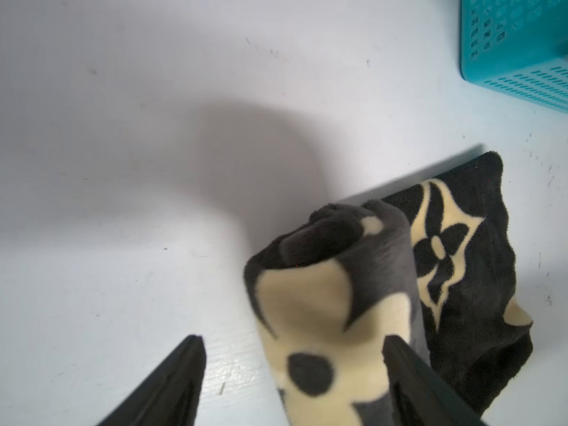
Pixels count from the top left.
Aiming the tool tip at the teal basket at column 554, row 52 without moving forward requires 8 in right and 4 in up.
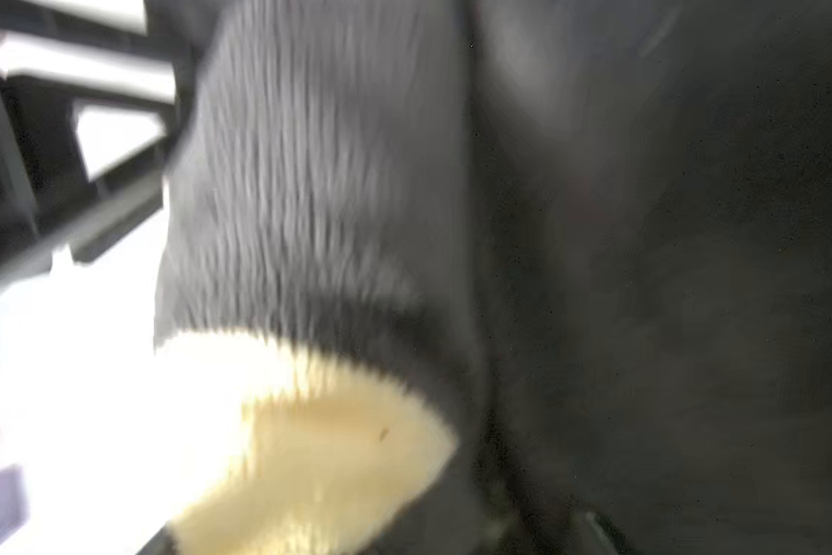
Aiming the tool tip at the cloth at column 799, row 13 without moving forward requires 3 in right and 3 in up.
